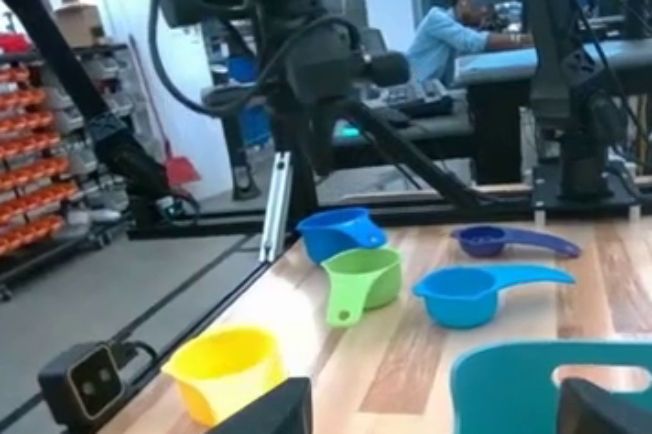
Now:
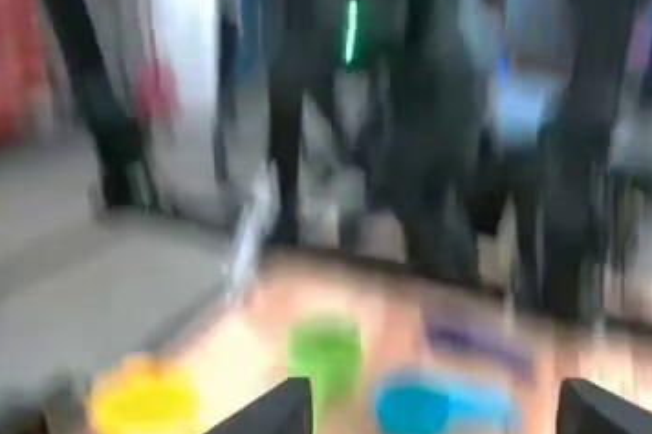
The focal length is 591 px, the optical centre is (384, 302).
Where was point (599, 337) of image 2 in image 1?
[637, 220]
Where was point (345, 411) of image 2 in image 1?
[393, 312]
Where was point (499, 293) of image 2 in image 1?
[528, 214]
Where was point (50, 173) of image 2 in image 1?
[98, 274]
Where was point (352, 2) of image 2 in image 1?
out of view
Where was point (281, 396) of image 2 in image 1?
on the gripper
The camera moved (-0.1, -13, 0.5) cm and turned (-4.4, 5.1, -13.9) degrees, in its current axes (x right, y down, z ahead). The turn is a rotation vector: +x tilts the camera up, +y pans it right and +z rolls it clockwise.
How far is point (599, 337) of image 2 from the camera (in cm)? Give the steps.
Match in image 1: (637, 220)
Lens distortion: small
With the camera's turn undone = (637, 220) rotated by (4.4, -5.1, 13.9) degrees = (597, 233)
Shift in y = 233 - 337 = -104 px
Pixels from centre = 233 - 302 = -69 px
Depth = (focal length * move down - pixels from centre * move ahead) / shift = (591 * (-13) - (-69) * 0.5) / (-104) = (-7683 - (-34.5)) / (-104) = -7648.5 / (-104) = 73.5 cm
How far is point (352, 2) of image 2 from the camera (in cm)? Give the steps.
Match in image 1: out of view, so can't triangulate
Depth by eye ≈ 34.8 cm
